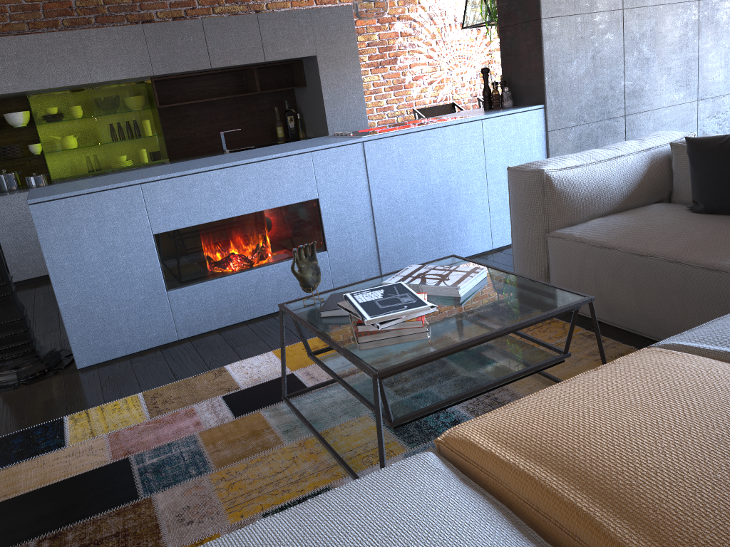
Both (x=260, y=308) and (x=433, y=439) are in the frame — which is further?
(x=260, y=308)

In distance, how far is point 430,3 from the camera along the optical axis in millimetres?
6755

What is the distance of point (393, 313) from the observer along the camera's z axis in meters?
1.76

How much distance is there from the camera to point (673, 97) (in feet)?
14.5

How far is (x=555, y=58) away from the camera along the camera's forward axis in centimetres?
390

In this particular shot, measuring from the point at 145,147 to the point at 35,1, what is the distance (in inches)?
56.1

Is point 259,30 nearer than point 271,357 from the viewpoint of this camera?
No

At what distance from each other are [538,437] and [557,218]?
1785 millimetres

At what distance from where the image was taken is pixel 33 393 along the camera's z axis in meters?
2.87

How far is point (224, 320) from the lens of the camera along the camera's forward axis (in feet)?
10.9

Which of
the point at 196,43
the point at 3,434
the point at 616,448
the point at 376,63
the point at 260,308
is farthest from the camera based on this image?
the point at 376,63

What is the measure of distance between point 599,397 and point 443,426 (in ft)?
2.57

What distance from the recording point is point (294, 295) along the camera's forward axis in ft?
11.3

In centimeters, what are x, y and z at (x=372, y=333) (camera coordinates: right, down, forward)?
(2, 16, 177)

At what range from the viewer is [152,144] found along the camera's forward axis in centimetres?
545

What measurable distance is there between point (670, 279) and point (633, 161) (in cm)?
89

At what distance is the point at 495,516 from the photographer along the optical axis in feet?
3.71

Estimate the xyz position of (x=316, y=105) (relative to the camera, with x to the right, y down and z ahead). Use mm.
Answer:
(-447, -1598, 5875)

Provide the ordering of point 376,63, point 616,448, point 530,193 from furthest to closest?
point 376,63
point 530,193
point 616,448

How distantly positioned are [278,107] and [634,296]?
4.57m

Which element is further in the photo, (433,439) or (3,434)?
(3,434)

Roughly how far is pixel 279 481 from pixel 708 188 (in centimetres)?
210

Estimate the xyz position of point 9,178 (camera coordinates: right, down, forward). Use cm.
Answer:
(-282, -79, 502)
